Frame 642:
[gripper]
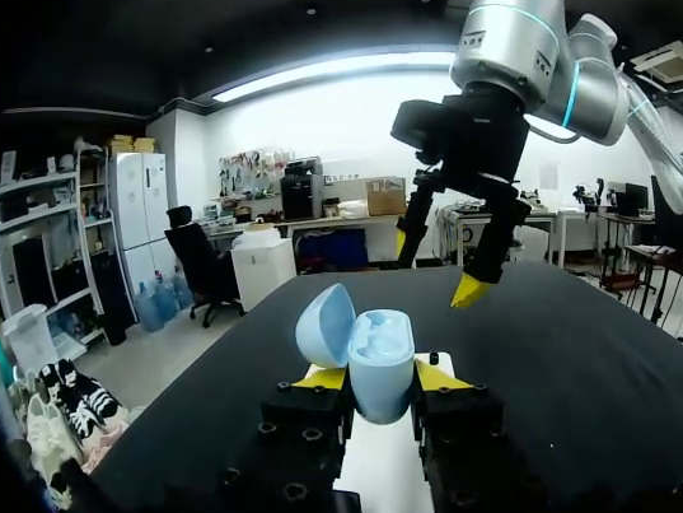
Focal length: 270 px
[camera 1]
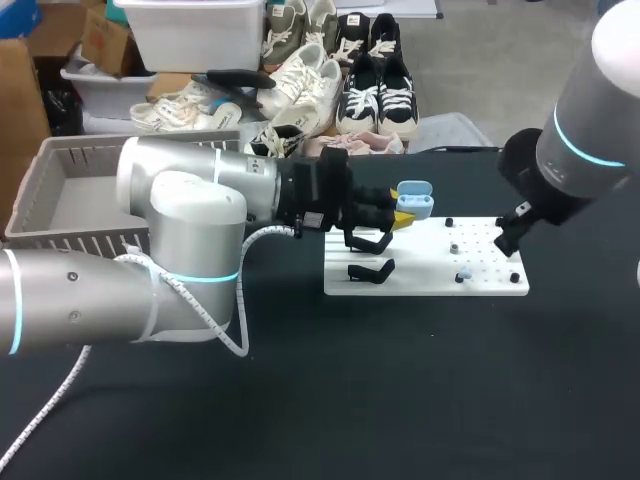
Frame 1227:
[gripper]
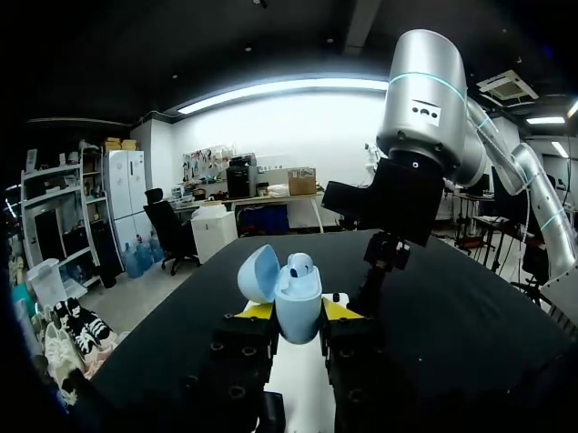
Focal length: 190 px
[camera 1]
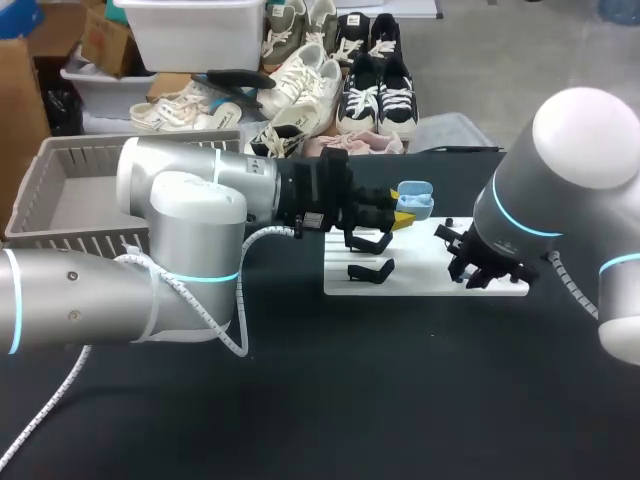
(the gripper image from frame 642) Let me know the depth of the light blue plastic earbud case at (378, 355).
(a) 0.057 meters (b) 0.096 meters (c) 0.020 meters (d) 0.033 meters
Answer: (b) 0.096 meters
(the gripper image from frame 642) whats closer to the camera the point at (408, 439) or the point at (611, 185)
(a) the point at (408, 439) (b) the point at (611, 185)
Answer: (a) the point at (408, 439)
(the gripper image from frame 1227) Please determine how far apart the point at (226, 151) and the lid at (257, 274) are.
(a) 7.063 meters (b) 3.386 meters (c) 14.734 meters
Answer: (b) 3.386 meters
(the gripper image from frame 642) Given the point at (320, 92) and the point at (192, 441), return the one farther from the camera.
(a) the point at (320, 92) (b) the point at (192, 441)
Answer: (a) the point at (320, 92)
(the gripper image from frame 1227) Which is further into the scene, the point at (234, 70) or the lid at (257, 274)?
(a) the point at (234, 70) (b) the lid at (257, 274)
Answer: (a) the point at (234, 70)
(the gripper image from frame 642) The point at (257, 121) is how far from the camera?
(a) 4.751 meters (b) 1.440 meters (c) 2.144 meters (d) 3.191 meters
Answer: (d) 3.191 meters
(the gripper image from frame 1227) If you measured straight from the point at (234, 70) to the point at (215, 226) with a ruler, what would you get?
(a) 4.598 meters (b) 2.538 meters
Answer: (b) 2.538 meters
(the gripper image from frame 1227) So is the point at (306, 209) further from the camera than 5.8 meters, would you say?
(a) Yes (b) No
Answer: (b) No
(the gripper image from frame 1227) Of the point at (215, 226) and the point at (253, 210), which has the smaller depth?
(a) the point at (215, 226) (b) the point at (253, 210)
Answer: (a) the point at (215, 226)
